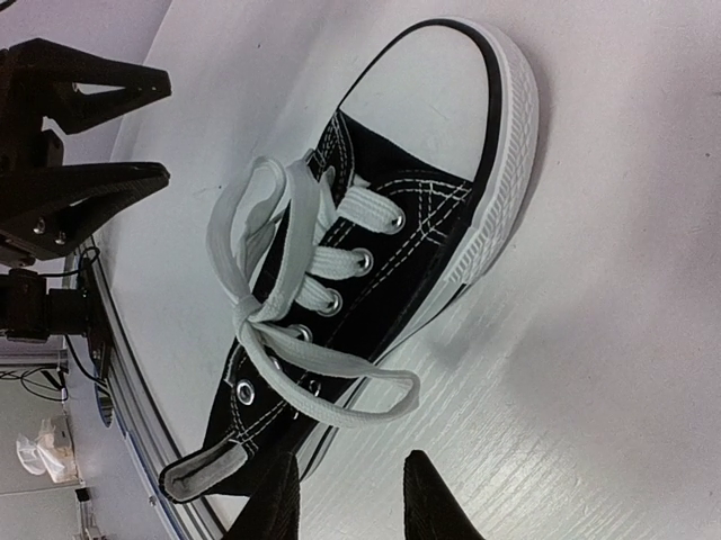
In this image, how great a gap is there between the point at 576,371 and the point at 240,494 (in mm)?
160

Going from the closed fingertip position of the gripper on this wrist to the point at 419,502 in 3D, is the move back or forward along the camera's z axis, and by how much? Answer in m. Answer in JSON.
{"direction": "back", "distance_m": 0.018}

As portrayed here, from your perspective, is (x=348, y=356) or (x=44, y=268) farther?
(x=44, y=268)

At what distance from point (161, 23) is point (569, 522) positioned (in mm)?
674

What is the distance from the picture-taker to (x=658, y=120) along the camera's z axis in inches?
3.83

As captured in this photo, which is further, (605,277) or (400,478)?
(400,478)

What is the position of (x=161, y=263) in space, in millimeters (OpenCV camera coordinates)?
(-174, -6, 326)

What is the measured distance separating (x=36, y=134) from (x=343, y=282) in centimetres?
18.3

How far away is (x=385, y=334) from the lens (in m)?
0.132

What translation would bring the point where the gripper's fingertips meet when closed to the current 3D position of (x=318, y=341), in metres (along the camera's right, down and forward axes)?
(-0.014, -0.027, 0.035)

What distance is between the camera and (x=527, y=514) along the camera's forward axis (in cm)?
11.8

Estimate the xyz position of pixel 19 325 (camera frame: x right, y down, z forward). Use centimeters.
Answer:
(-39.5, 6.5, 34.1)

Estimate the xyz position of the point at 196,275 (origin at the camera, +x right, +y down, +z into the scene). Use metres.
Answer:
(-0.118, 0.003, 0.278)

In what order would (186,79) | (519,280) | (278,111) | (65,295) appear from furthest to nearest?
(65,295) → (186,79) → (278,111) → (519,280)

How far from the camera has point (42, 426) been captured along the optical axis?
620mm

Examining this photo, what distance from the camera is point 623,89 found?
105mm

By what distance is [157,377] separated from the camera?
32.7cm

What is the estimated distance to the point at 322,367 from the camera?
12.2cm

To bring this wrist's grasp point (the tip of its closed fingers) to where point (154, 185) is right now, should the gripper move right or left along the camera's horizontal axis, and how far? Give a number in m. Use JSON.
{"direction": "left", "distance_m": 0.088}

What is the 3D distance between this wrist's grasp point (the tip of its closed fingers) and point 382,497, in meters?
0.088

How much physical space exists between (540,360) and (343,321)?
0.233 ft

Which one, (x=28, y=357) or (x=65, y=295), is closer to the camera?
(x=65, y=295)

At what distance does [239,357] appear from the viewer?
0.448 feet

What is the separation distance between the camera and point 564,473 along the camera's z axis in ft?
0.366

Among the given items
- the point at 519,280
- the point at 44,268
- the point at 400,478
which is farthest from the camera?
the point at 44,268

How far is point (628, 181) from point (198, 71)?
0.355 m

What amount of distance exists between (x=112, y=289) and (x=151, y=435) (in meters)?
0.217
